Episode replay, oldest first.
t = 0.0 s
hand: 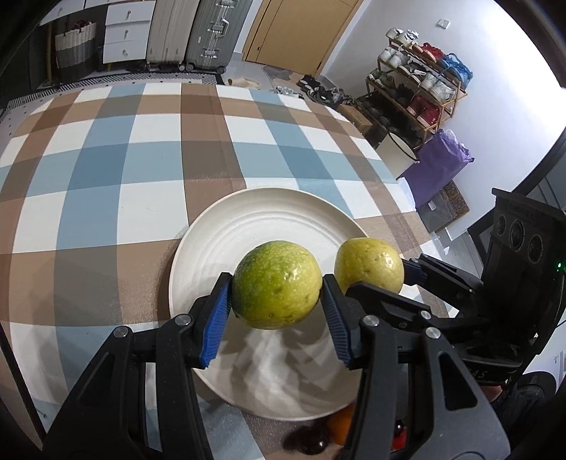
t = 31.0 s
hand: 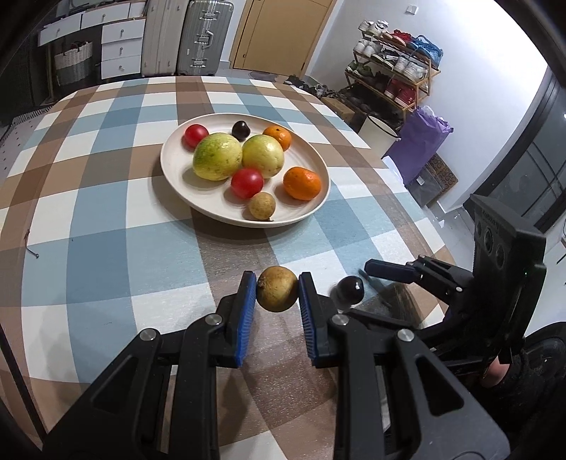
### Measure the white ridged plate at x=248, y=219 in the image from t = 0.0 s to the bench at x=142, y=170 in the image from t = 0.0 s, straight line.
Straight line: 121 mm.

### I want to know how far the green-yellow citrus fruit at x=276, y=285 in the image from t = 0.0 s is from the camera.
The depth is 93 mm.

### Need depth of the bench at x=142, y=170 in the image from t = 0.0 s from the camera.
Maybe 184 mm.

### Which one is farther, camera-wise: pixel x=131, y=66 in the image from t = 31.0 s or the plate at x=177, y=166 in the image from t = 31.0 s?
That would be pixel x=131, y=66 in the image from t = 31.0 s.

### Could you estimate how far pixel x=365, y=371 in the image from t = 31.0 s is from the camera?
Close to 52 mm.

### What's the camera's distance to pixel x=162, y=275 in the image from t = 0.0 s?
144 mm, roughly.

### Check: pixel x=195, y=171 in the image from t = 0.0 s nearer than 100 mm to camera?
no

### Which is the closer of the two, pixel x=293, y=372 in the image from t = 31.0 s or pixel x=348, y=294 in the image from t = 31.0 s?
Pixel x=293, y=372 in the image from t = 31.0 s, I think.

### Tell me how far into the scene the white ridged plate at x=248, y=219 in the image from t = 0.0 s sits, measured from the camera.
About 187 mm from the camera.

